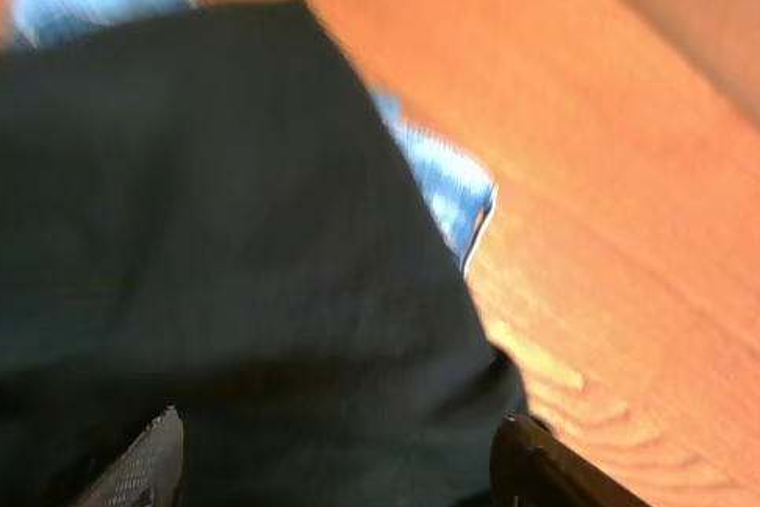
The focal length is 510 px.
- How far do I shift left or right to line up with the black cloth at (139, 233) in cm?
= left 8.4
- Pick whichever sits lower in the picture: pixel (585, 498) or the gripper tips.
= pixel (585, 498)
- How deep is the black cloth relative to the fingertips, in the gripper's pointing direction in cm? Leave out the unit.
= 12.3
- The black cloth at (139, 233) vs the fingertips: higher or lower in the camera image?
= higher
